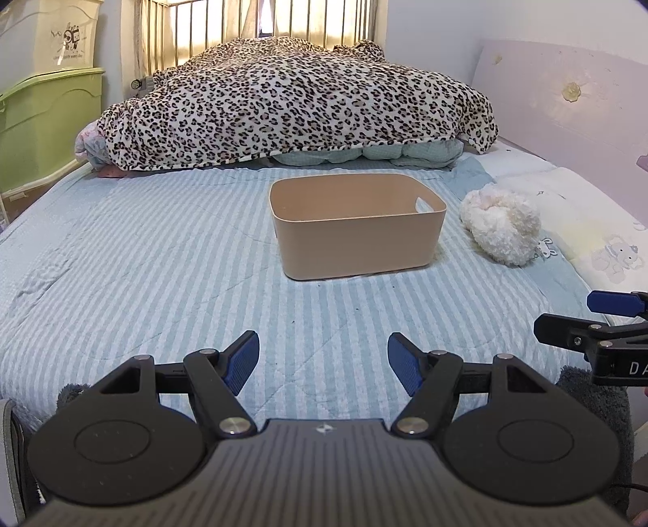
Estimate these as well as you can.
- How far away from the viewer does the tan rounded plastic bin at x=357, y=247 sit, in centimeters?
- About 46.8 centimeters from the camera.
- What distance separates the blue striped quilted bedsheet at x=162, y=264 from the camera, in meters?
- Around 0.505 meters.
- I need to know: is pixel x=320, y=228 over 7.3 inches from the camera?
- yep
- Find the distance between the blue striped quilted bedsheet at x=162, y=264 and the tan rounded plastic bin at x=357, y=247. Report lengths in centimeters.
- Close to 35.3 centimeters.
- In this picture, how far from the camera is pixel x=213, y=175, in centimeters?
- 86.6 centimeters or so.
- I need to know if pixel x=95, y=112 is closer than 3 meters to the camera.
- yep
